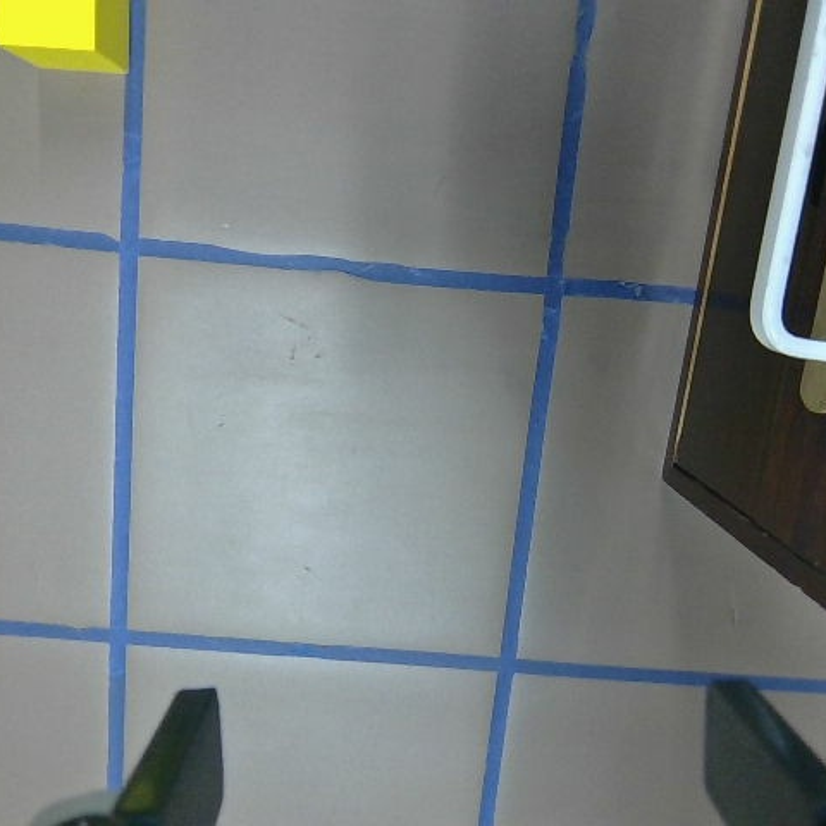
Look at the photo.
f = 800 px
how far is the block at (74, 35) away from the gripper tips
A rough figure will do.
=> about 36 centimeters
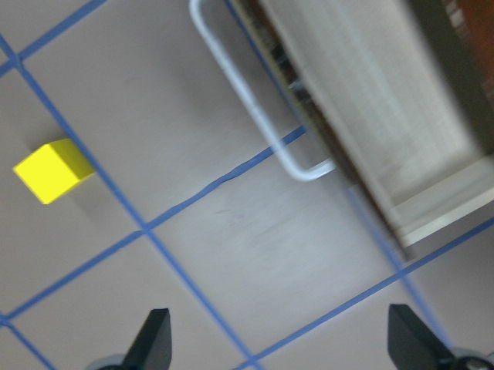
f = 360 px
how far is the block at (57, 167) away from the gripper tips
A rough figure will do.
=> about 31 centimeters
